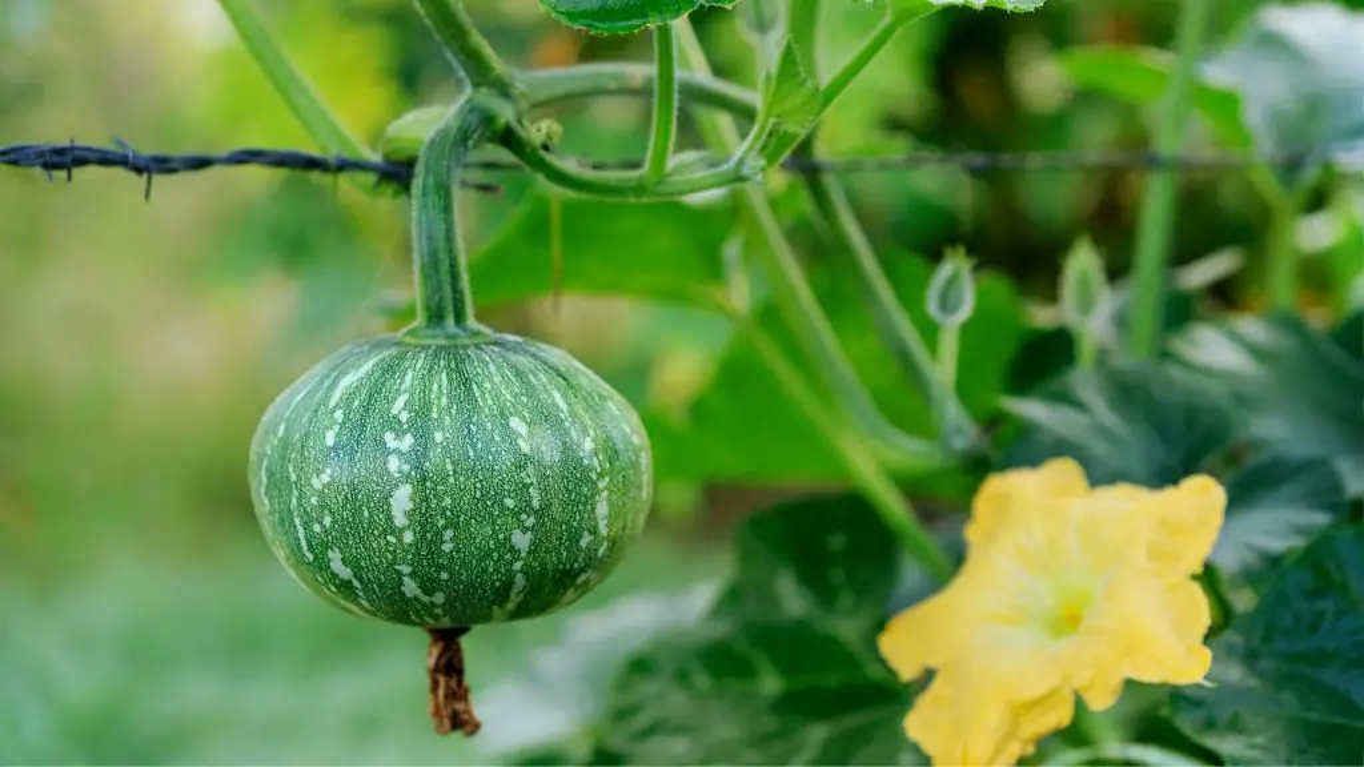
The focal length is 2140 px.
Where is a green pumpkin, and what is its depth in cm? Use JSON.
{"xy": [452, 481], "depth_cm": 62.2}
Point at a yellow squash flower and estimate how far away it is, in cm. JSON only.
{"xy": [1056, 609], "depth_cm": 73.8}
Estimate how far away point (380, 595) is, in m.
0.631
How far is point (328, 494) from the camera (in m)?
0.628
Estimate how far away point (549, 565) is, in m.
0.636
